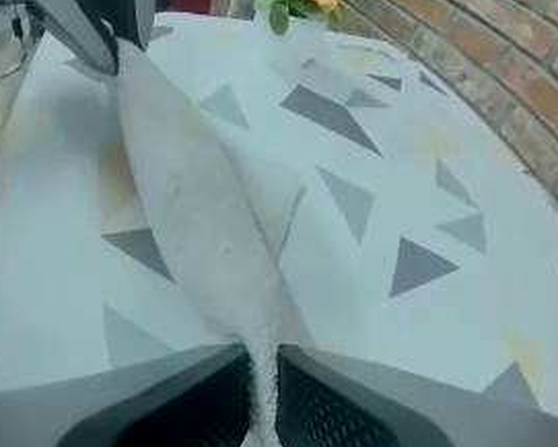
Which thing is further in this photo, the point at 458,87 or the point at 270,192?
the point at 458,87

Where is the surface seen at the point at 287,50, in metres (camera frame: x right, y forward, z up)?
(0.011, 0.324, 0.198)

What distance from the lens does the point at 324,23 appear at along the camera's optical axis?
0.312 metres

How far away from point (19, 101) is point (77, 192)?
5.15 inches

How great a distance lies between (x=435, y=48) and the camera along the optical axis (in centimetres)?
48.0

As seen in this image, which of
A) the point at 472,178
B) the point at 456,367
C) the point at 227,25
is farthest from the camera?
the point at 227,25

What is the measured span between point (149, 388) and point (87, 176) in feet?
0.563

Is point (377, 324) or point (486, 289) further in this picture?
point (486, 289)

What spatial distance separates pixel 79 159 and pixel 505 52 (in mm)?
563

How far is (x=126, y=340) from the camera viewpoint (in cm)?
14.4

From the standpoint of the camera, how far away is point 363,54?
0.465m

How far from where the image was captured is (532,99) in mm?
358

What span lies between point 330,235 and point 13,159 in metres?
0.240

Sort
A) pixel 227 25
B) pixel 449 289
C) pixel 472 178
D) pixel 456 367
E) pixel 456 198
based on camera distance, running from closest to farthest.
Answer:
pixel 456 367, pixel 449 289, pixel 456 198, pixel 472 178, pixel 227 25

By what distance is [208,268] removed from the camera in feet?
0.442

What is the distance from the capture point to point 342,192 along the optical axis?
252mm

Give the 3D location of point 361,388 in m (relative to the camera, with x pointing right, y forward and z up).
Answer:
(0.023, 0.081, -0.046)

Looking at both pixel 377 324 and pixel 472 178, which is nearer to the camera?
pixel 377 324

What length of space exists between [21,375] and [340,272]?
19.1 centimetres

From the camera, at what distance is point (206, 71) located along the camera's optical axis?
30.8 centimetres

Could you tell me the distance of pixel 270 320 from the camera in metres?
0.125

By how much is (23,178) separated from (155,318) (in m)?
0.138

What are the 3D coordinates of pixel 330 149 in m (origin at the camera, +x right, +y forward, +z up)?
(0.048, 0.281, 0.069)
